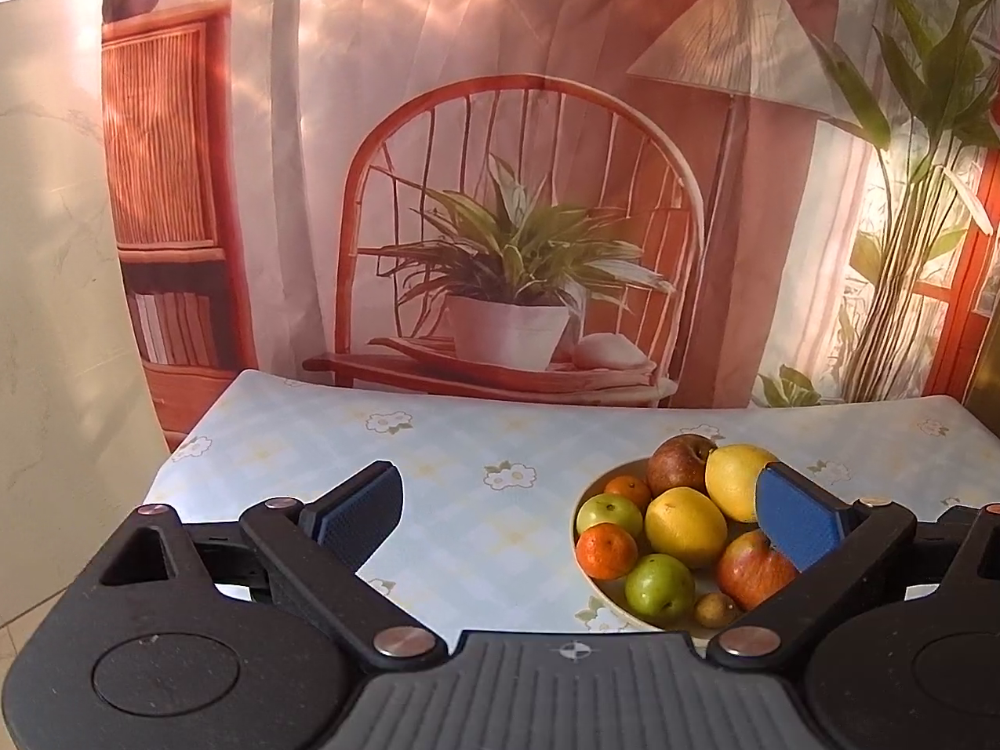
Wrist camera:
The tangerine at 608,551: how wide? Looks like 3.8 centimeters.
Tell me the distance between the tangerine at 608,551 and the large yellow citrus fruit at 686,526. roughly 6.2 centimeters
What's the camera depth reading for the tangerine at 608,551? Maybe 35.7 centimeters.
